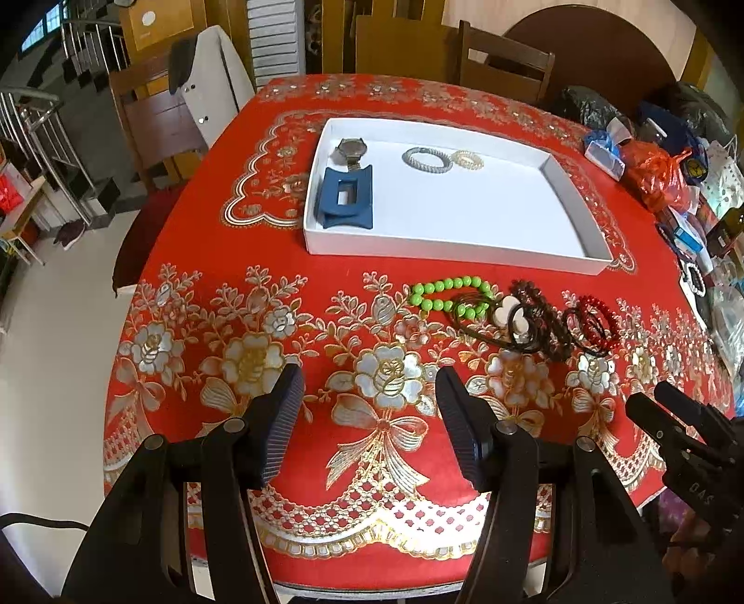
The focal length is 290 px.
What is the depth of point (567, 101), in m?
0.608
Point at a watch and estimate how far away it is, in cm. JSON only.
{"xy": [352, 149], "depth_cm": 29.7}
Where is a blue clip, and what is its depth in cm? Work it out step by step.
Position in the image: (331, 214)
Endpoints: (319, 197), (371, 197)
Apparent size = 371 - 319 = 52 px
True size ~ 4.7 cm
Depth = focal length * true size / apparent size = 290 * 4.7 / 52 = 26.2 cm
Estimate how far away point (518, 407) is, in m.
0.197
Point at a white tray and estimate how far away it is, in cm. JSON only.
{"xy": [517, 210], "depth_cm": 30.0}
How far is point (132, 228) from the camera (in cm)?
66.0
